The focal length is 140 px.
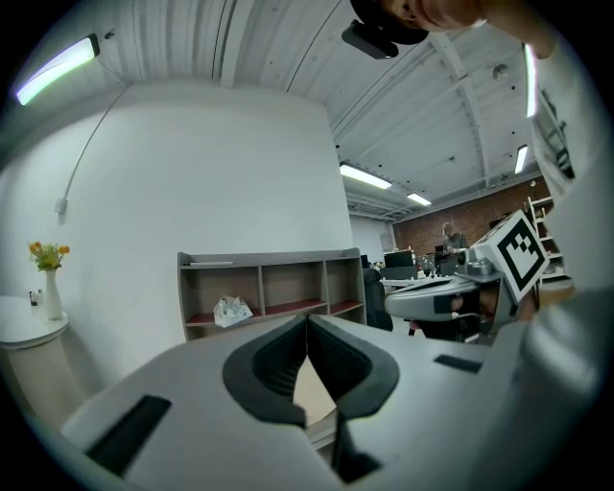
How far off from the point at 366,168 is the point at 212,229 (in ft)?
8.842

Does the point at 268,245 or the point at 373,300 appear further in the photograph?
the point at 373,300

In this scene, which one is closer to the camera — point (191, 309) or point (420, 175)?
point (191, 309)

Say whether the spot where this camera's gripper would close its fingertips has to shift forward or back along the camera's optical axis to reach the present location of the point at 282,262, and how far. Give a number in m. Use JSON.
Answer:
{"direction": "forward", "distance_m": 0.493}

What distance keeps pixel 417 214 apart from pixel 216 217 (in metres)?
5.327

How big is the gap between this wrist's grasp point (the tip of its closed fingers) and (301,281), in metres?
0.668

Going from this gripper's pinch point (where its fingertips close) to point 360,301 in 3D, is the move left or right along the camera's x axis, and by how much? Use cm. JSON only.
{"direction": "right", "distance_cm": 29.9}

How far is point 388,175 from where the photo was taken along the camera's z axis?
260.6cm

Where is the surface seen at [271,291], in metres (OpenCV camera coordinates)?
(-0.179, 0.222, 0.683)

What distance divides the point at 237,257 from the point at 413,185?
3.987 meters

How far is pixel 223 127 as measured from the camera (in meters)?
0.690

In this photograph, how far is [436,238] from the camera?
356.6cm

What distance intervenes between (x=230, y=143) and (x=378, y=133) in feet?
6.273

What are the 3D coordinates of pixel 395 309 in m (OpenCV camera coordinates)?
(0.098, 0.071, 0.139)

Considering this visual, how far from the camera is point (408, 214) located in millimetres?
4256

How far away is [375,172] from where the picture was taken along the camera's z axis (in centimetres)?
248.7

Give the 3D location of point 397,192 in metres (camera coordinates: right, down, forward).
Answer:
(2.117, -1.264, 2.973)

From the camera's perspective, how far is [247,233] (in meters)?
0.682

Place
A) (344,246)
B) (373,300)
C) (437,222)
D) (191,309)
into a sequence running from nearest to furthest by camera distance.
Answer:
1. (191,309)
2. (344,246)
3. (373,300)
4. (437,222)

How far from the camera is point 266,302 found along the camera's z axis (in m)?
0.663

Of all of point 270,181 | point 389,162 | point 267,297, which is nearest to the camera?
point 267,297

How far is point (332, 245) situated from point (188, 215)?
800 millimetres

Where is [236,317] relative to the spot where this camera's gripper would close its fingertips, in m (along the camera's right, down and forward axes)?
(-0.265, 0.208, 0.353)

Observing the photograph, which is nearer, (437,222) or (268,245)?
(268,245)

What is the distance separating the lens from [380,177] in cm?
201.3

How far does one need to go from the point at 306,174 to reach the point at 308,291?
0.734 metres

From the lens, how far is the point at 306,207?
85.3 centimetres
